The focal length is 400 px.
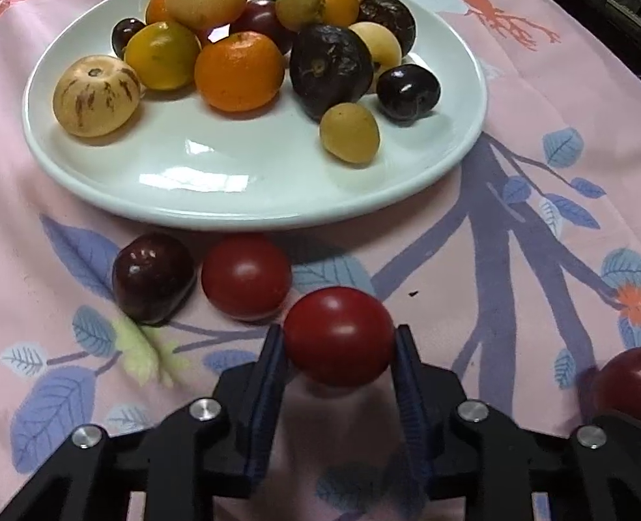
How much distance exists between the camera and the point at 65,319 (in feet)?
0.436

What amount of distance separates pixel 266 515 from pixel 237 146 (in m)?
0.154

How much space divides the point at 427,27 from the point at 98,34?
21.8 centimetres

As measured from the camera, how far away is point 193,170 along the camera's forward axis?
0.170 meters

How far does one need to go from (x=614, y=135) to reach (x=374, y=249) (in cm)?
21.8

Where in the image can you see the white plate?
(206, 204)

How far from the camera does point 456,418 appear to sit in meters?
0.077

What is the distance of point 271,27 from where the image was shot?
0.191 m

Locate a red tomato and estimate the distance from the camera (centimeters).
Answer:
(340, 334), 10.6 centimeters

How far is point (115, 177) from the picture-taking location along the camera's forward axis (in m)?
0.160

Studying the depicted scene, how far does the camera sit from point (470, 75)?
0.639ft

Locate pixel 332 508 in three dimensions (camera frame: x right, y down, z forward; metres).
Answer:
(0.003, 0.080, 0.110)

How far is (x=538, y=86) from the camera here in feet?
0.811

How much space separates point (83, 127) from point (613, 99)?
37.7 centimetres

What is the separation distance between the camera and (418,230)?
0.172m

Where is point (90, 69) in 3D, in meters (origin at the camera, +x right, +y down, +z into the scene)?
(-0.111, -0.089, 0.153)

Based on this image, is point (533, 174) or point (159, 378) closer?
point (159, 378)

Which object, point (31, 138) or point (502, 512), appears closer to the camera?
point (502, 512)

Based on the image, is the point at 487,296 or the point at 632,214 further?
the point at 632,214
